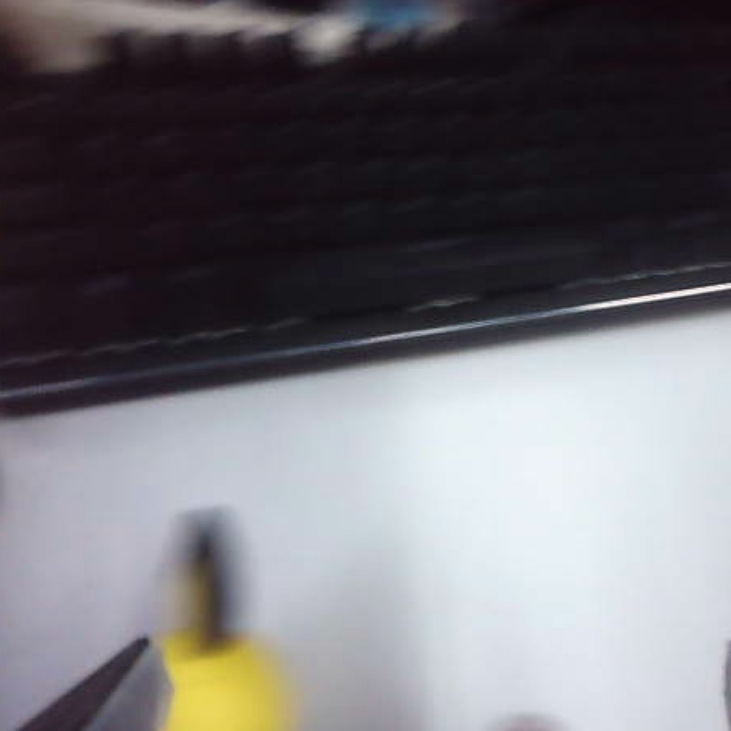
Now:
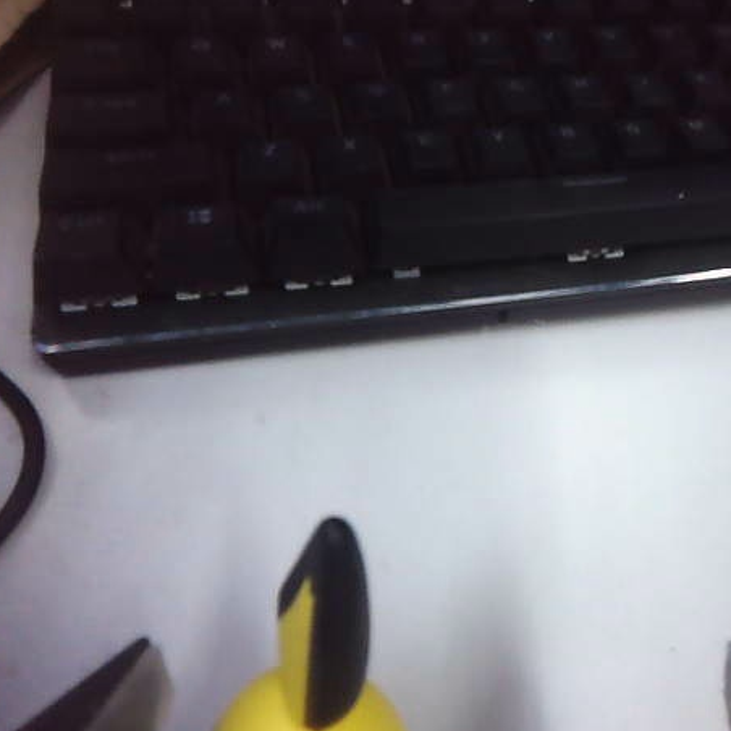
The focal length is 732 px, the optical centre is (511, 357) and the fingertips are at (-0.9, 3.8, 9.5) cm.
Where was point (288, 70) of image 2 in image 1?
[172, 161]
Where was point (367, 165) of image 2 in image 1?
[240, 239]
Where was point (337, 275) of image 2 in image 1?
[218, 328]
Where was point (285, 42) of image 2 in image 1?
[169, 137]
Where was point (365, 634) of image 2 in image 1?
[245, 589]
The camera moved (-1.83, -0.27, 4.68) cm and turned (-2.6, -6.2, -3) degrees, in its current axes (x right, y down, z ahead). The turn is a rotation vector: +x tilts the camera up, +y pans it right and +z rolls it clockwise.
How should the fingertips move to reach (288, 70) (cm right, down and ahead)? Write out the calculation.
In image 1: (172, 161)
Lens distortion: small
Corrected for the turn = (172, 161) rotated by (2.6, 6.2, 3) degrees = (271, 119)
Shift in y = 119 - 70 = 49 px
Pixels from centre = 119 - 357 = -238 px
Depth = (focal length · move down - pixels from centre · move ahead) / shift = (732 · (-0.27) - (-238) · 4.68) / 49 = (-197.64 - (-1113.84)) / 49 = 916.2 / 49 = 18.7 cm
Right of the camera = (x - centre x) · depth / focal length = (288 - 511) · 18.7 / 732 = -5.7 cm
Down from the camera = (y - centre y) · depth / focal length = (70 - 357) · 18.7 / 732 = -7.3 cm
Offset = (right, down, depth) - fingertips = (-5.7, -7.3, 18.7) - (-0.9, 3.8, 9.5) = (-4.8, -11.1, 9.2) cm
If I closed now, would that point be between the fingertips? no
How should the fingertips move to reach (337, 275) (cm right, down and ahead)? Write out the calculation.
In image 1: (218, 328)
Lens distortion: small, but there's too little parallax to triangulate reliably
Depth ≈ 17.0 cm
Right of the camera = (x - centre x) · depth / focal length = (337 - 511) · 17.0 / 732 = -4.0 cm
Down from the camera = (y - centre y) · depth / focal length = (275 - 357) · 17.0 / 732 = -1.9 cm
Offset = (right, down, depth) - fingertips = (-4.0, -1.9, 17.0) - (-0.9, 3.8, 9.5) = (-3.1, -5.7, 7.5) cm
If I closed now, would that point be between the fingertips? no
